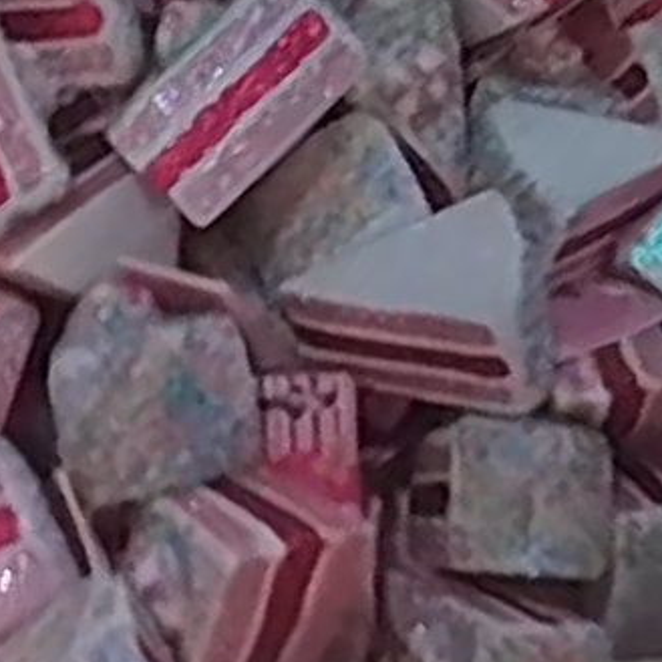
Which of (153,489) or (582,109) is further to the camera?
(582,109)

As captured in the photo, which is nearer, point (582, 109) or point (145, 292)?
point (145, 292)

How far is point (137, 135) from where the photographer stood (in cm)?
57.2

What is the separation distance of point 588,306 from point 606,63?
0.440 feet

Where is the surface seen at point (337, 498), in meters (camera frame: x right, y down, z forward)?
(0.002, 0.061, 0.604)

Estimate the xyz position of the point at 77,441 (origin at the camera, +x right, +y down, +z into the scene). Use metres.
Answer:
(-0.084, 0.037, 0.533)

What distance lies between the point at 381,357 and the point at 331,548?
0.393 ft

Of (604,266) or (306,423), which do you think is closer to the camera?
(306,423)

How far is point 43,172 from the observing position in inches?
21.59

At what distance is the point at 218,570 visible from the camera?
0.483 m

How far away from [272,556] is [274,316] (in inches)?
6.01

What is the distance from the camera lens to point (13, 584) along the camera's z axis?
49.1cm

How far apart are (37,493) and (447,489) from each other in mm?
163

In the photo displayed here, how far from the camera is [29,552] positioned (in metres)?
0.491

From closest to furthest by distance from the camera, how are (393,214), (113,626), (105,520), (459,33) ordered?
(113,626), (105,520), (393,214), (459,33)

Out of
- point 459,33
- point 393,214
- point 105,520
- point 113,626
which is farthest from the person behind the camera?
point 459,33

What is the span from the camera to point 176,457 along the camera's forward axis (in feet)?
1.797

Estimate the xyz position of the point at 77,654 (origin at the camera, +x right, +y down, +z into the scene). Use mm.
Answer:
(-73, 93, 470)

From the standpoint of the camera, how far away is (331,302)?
583mm

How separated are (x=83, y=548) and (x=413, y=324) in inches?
5.58

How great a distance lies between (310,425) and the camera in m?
0.598

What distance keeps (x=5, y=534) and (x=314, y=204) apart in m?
0.189

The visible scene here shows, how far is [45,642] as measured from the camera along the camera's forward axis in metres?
0.484
